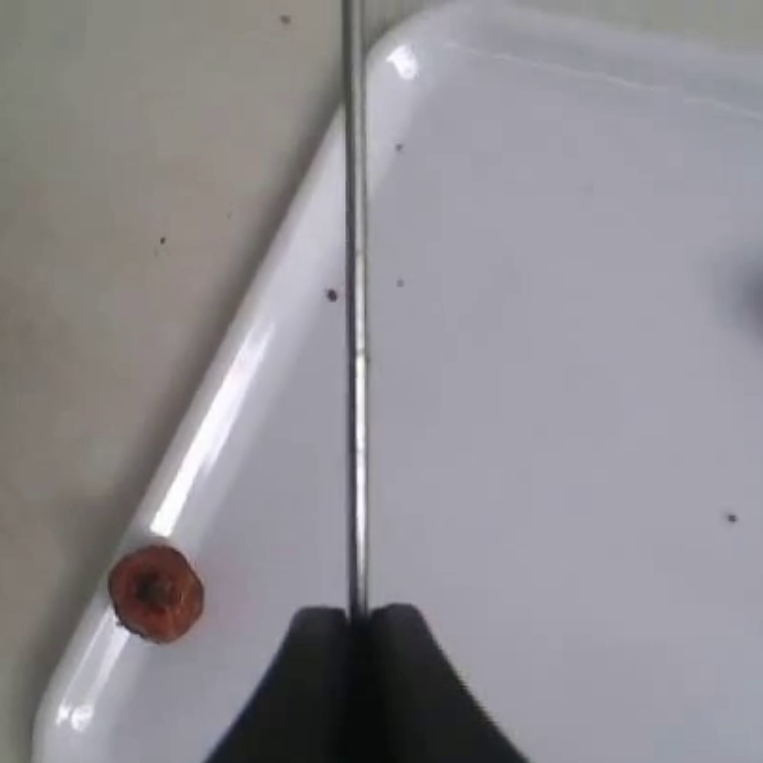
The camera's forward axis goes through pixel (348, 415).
Assuming the axes x right, y down, z forward, what is the location of the date in millimeters relative to the camera?

(-51, 48, 251)

